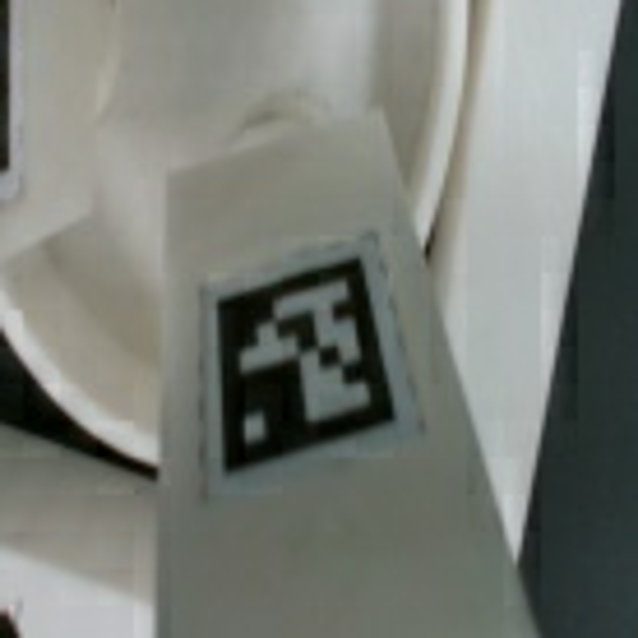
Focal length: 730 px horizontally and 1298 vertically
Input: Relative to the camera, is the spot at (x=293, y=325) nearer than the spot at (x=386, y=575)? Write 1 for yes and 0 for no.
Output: 0
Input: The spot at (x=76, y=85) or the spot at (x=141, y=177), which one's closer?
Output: The spot at (x=76, y=85)
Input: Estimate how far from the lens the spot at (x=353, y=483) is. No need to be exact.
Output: About 0.09 meters
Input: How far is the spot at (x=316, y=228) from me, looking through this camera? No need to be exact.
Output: About 0.11 meters
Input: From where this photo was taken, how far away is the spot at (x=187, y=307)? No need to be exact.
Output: About 0.11 meters
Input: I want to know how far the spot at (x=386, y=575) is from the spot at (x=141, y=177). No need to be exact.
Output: About 0.10 meters
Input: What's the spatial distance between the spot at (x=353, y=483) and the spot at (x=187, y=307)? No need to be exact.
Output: About 0.03 meters
